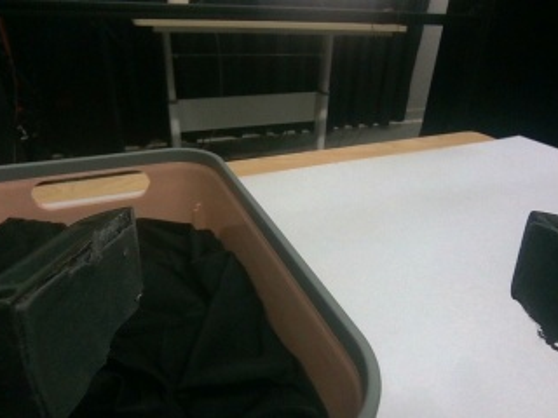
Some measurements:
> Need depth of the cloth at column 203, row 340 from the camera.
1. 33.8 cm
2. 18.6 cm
2.
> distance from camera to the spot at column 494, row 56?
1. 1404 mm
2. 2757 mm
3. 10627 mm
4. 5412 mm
1.
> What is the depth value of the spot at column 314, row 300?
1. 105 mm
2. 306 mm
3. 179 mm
3.
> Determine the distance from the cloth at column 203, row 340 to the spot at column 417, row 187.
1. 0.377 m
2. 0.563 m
1.
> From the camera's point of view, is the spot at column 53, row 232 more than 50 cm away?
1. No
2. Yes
1.
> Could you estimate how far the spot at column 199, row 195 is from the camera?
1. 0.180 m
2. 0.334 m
2.
